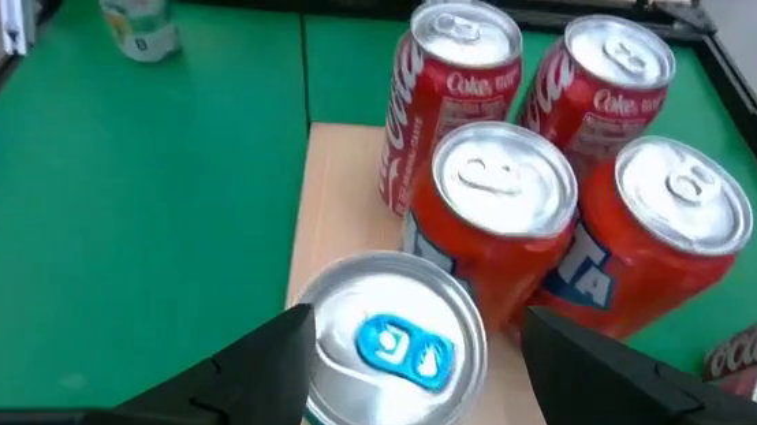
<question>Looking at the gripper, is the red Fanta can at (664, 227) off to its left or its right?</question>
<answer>right</answer>
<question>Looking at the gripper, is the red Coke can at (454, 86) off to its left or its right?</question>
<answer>right</answer>
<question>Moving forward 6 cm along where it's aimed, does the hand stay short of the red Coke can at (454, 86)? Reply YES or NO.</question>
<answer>YES</answer>
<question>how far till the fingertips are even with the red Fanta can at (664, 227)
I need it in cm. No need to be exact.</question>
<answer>6 cm</answer>
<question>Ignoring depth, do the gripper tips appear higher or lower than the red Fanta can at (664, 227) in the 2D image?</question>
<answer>lower</answer>
